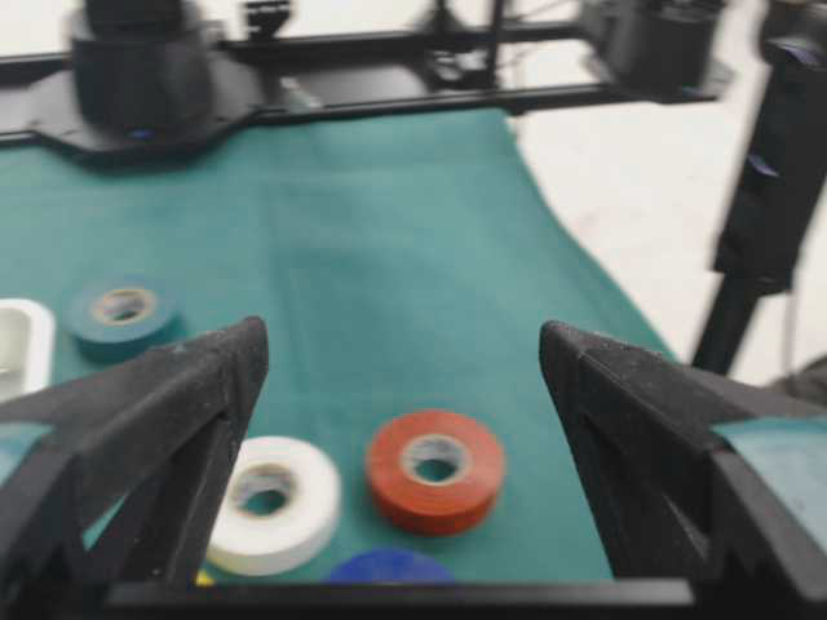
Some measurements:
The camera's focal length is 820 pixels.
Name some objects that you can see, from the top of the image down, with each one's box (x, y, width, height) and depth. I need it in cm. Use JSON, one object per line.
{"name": "blue tape roll", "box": [66, 275, 114, 88], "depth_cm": 55.6}
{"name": "white plastic container", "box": [0, 300, 56, 103], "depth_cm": 50.6}
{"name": "red tape roll", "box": [367, 409, 138, 127], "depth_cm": 43.3}
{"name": "white tape roll", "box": [208, 437, 133, 139], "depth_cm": 41.1}
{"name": "blue tape roll", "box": [326, 549, 129, 35], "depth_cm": 40.6}

